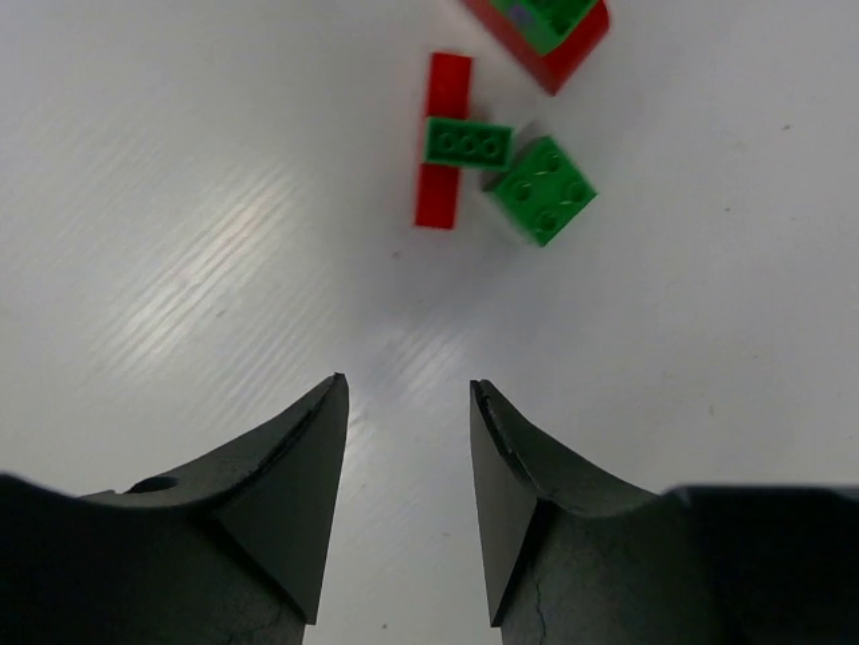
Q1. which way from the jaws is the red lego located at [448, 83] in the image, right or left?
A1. Right

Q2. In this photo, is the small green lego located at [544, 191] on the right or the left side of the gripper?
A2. Right

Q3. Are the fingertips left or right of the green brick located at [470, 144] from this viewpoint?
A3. Left

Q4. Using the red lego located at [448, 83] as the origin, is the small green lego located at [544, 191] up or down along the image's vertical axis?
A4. Down

